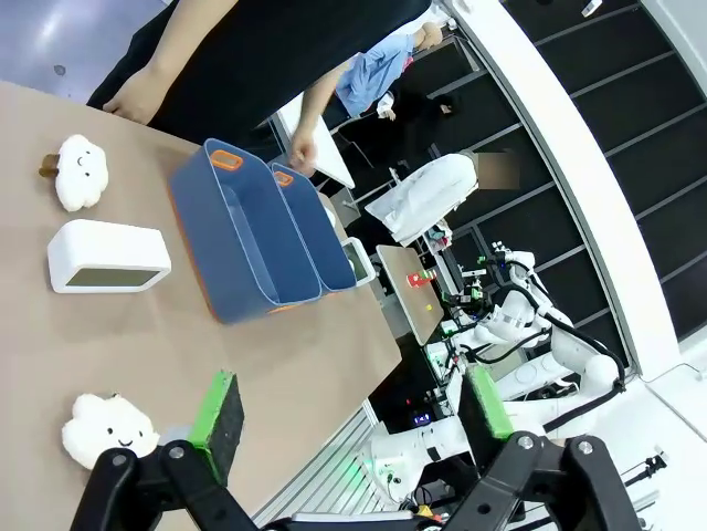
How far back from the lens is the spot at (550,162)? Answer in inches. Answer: 159.4 in.
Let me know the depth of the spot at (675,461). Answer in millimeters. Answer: 2071 mm.
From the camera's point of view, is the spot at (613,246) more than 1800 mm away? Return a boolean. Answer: True
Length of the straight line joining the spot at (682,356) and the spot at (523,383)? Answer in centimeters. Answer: 221.8 cm.
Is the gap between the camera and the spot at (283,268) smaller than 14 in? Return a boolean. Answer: False
